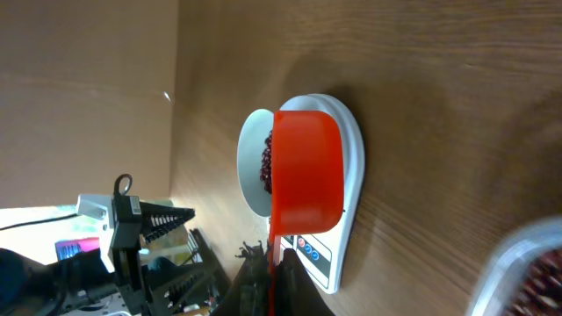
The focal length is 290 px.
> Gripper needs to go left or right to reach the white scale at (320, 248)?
Right.
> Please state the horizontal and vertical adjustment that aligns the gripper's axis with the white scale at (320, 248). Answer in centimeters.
Right by 4.8 centimetres, down by 16.5 centimetres.
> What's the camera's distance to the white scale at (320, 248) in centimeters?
33.4 centimetres.
